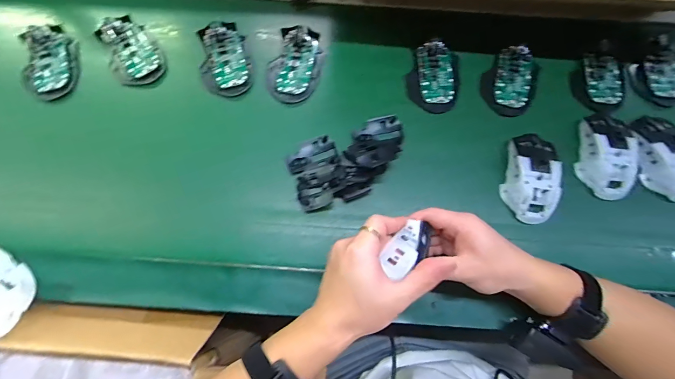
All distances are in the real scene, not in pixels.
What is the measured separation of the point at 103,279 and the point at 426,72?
1.634 ft

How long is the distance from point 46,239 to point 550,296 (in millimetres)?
604

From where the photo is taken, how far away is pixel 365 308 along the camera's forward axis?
309 mm

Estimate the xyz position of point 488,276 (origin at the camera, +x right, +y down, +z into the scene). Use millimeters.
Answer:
(150, 87, 347)

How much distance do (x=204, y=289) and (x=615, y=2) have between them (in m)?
0.601

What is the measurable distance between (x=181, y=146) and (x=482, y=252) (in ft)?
1.399

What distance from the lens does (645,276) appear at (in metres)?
0.432

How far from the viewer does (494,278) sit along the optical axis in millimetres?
347

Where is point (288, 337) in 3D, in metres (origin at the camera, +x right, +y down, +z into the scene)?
(-0.044, 0.134, 0.314)

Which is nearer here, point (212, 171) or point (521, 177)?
point (521, 177)

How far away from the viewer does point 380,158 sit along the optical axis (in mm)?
434

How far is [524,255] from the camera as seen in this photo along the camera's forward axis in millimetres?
360

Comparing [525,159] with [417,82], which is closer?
[525,159]

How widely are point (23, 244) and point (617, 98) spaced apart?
0.809 m

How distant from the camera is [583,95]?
19.37 inches

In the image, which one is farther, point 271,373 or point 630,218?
point 630,218

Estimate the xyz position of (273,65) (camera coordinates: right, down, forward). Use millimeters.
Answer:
(-92, -176, 497)

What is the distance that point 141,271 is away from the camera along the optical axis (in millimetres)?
424

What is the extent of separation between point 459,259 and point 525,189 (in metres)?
0.145

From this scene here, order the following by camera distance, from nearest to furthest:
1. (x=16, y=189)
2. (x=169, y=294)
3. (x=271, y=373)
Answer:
1. (x=271, y=373)
2. (x=169, y=294)
3. (x=16, y=189)

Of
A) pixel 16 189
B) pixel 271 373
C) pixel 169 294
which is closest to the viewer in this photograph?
pixel 271 373

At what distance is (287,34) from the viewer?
0.498 meters

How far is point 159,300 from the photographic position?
16.26 inches
